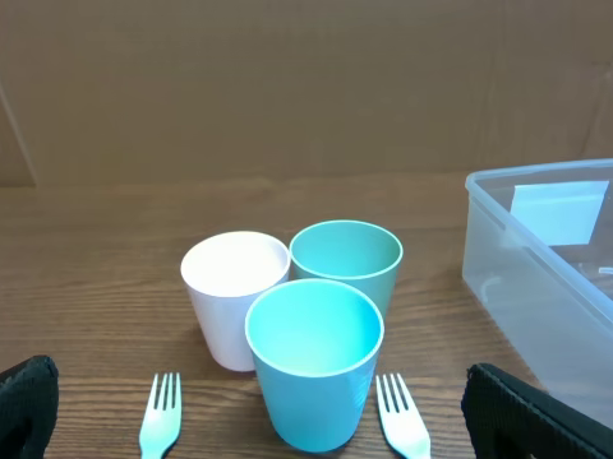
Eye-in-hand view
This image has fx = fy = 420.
How far forward of the tool tip is the teal fork at column 162, row 416, along the tool axis? Answer in inches. Return JSON.
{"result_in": 4.8}
hmm, the teal fork at column 162, row 416... left of my hand or right? Return JSON.
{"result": "left"}
In the robot's wrist image, does the tool tip move up or down to aim at the teal fork at column 162, row 416? Return JSON.
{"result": "down"}
